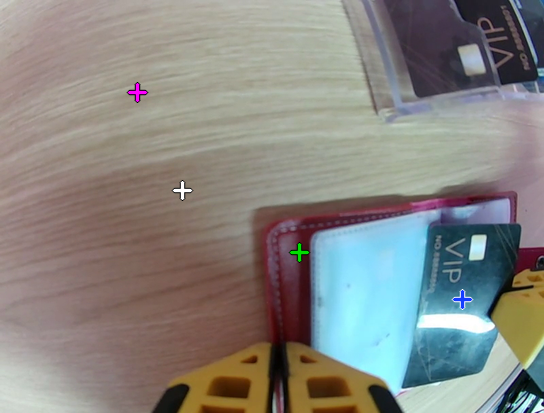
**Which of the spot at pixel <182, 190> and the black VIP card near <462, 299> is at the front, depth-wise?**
spot at pixel <182, 190>

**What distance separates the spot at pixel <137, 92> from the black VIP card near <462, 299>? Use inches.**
5.7

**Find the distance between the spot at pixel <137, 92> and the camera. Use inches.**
2.8

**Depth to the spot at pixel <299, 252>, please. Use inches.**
3.6

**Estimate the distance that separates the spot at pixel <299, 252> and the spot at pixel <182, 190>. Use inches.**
1.6

